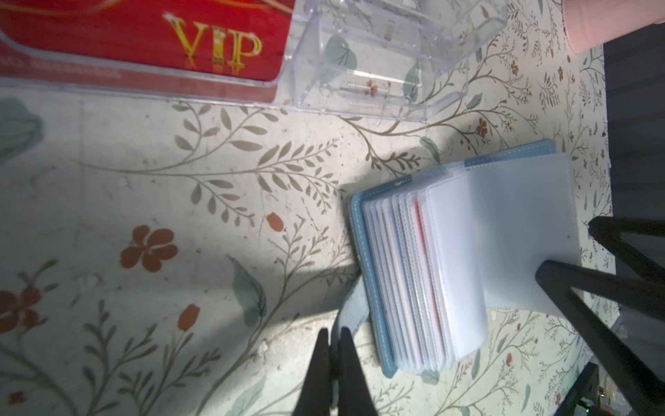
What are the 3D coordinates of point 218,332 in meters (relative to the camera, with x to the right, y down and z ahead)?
(-0.049, 0.049, 0.099)

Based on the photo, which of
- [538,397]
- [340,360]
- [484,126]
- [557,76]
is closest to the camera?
[340,360]

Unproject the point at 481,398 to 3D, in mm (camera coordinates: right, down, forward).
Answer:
(129, 154, 201)

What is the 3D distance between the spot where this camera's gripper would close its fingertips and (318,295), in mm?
31

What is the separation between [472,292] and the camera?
130 mm

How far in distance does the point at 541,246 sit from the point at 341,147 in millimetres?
129

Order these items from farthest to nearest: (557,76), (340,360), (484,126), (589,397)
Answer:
(589,397) > (557,76) > (484,126) > (340,360)

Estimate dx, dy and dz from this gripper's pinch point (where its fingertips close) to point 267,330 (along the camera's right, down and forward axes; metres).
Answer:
(-0.030, 0.003, 0.015)

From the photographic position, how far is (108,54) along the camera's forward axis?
0.072 metres

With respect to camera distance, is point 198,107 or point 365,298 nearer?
point 198,107

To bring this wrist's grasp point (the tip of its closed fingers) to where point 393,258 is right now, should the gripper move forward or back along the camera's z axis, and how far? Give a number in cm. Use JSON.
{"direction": "forward", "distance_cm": 2.9}

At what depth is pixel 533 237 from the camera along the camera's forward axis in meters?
0.138

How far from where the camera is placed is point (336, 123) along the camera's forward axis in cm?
12.9

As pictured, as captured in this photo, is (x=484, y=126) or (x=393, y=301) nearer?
(x=393, y=301)

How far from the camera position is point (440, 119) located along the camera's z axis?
17.5 centimetres

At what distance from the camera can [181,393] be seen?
92 millimetres

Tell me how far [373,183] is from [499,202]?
7.7 centimetres

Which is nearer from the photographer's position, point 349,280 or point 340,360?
point 340,360

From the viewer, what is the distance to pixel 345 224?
0.432ft

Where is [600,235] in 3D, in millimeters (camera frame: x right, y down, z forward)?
(210, 20, 182)

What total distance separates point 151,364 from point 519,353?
0.307m

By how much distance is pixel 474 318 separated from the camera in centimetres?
13.1

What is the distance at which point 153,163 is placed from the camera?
0.088 meters

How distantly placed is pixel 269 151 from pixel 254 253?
4.5cm

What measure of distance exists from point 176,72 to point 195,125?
0.73 inches

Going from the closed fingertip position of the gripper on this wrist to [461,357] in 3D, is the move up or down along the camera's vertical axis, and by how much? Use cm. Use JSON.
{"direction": "down", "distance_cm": 2.4}
